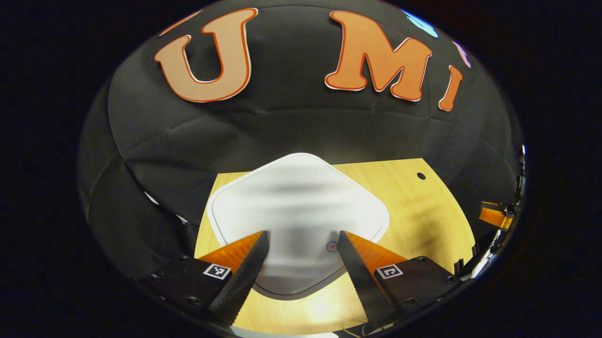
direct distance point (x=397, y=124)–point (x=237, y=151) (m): 0.590
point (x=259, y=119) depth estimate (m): 0.395
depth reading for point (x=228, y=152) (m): 0.479
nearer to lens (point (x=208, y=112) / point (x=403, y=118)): point (x=208, y=112)
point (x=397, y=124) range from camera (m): 0.450
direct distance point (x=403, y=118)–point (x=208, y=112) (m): 0.655
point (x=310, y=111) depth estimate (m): 0.393
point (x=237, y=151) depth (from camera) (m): 0.483
